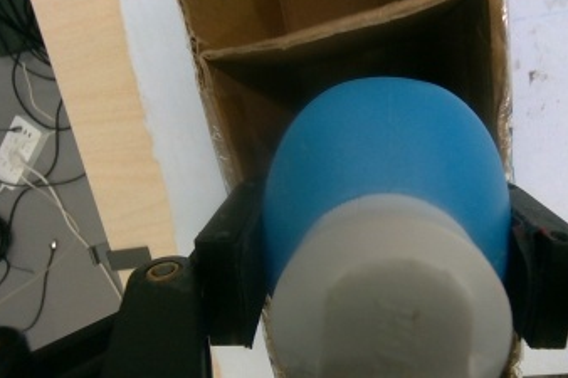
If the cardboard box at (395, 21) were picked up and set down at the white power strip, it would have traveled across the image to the left.
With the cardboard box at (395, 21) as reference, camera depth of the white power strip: farther.
